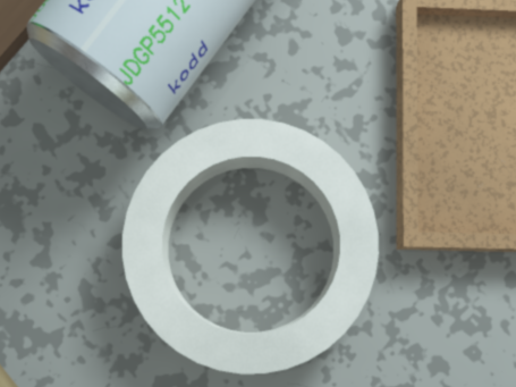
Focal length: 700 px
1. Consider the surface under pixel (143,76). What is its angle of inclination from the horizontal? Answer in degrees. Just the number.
45
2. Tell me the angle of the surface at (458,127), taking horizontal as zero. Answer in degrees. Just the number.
0
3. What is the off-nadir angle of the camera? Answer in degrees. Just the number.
10
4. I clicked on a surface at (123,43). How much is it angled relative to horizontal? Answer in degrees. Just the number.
21
